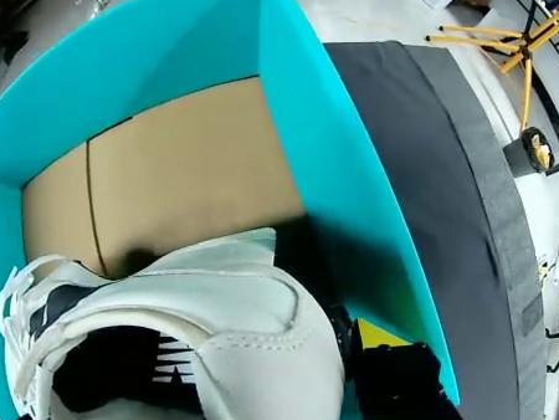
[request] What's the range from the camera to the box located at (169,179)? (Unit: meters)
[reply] 0.229 m
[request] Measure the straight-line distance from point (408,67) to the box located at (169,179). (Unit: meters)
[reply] 0.313 m
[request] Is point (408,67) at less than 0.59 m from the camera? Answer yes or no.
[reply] yes
